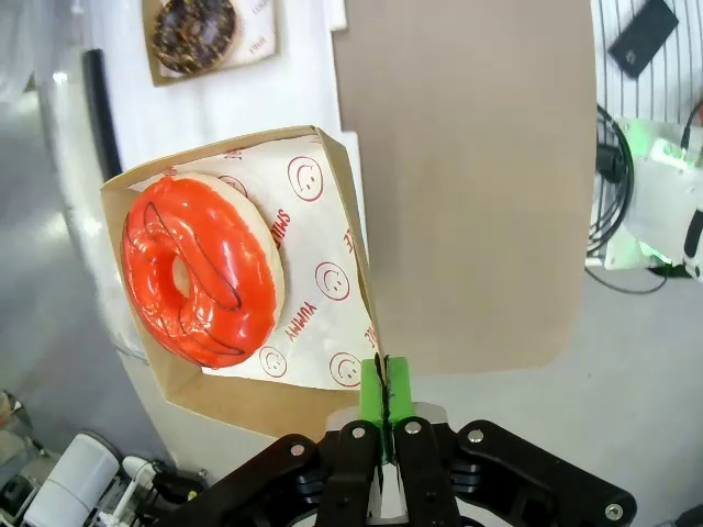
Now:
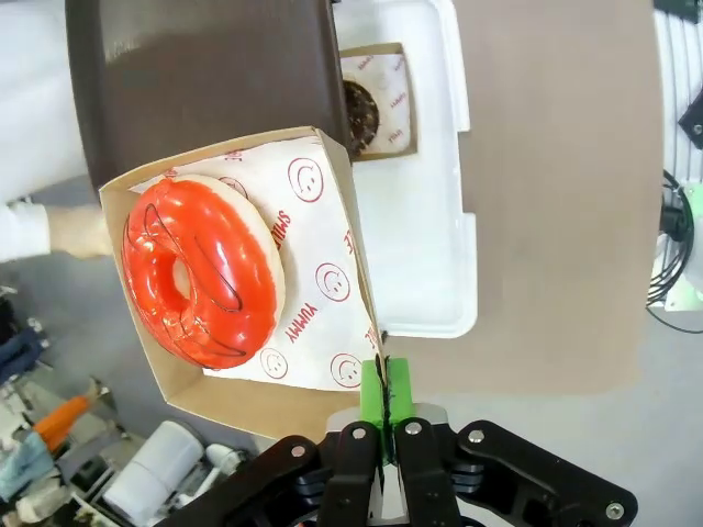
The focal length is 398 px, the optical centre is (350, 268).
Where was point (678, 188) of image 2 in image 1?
[611, 122]
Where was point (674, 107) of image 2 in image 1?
[602, 32]
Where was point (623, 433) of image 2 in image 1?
[556, 417]
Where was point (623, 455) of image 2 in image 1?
[558, 440]
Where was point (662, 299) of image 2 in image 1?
[601, 255]
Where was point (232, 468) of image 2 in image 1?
[149, 481]
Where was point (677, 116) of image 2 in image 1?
[605, 44]
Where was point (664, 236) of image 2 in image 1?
[599, 178]
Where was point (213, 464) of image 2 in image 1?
[131, 478]
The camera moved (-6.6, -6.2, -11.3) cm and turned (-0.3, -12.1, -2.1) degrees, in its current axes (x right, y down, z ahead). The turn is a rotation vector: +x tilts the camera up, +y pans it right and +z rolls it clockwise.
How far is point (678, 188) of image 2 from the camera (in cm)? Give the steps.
Match in image 1: (611, 122)
Lens distortion: too large to triangulate
Depth ≈ 46.9 cm
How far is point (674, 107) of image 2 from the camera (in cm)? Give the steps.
Match in image 1: (602, 32)
Lens distortion: too large to triangulate
Depth ≈ 43.8 cm
